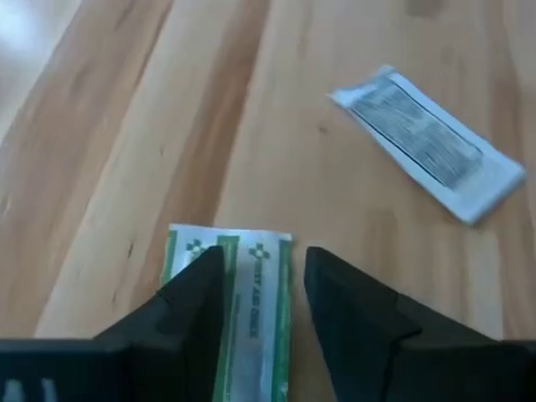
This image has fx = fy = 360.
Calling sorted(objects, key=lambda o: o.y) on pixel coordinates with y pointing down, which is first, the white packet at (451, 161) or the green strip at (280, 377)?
The white packet
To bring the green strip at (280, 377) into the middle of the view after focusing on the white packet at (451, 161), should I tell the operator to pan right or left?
Left
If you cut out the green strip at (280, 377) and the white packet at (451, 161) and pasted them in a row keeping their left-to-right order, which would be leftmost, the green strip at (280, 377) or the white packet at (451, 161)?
The green strip
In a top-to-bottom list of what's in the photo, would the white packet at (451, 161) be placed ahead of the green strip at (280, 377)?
Yes
